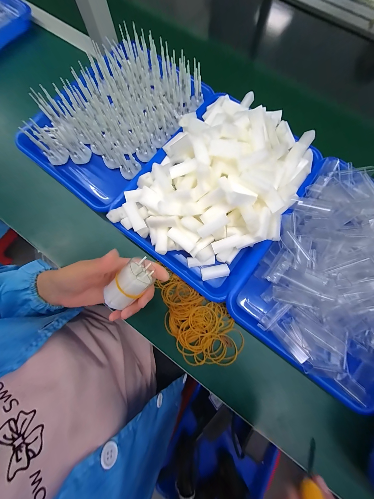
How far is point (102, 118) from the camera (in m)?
0.30
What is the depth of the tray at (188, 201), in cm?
28.4
